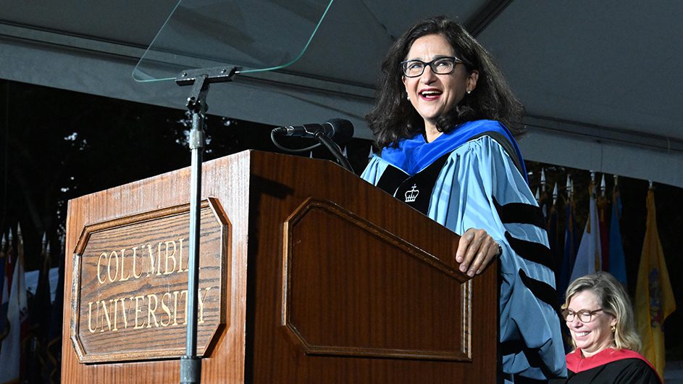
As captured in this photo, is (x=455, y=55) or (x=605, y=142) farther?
(x=605, y=142)

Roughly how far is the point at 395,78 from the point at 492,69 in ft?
1.09

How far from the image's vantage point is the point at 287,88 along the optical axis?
523 cm

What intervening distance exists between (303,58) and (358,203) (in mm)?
3457

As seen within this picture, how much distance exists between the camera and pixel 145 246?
1.77 meters

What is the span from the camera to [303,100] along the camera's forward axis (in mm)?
5277

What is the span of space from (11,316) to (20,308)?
0.13m

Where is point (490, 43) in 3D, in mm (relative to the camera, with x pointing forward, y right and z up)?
(5004, 834, 828)

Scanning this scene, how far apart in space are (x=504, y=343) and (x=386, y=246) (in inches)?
22.0

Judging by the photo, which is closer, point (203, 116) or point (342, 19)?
point (203, 116)

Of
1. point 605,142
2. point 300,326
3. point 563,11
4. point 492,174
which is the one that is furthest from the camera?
point 605,142

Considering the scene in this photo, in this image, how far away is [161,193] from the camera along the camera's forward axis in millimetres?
1771

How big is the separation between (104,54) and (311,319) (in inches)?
137

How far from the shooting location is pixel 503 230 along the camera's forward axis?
222 centimetres

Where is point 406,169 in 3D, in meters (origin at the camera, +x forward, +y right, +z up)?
(2.67, 0.19, 0.07)

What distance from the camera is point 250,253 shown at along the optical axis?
153 cm

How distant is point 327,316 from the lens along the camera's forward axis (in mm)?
1636

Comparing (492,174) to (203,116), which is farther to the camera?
(492,174)

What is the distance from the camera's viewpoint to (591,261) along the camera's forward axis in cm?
677

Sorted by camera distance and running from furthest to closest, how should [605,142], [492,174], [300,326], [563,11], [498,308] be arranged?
[605,142] → [563,11] → [492,174] → [498,308] → [300,326]

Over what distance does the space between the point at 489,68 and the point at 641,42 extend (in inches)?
94.6

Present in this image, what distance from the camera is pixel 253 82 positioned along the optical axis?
516 cm

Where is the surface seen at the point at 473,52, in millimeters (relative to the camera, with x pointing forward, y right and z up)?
(2699, 398, 421)
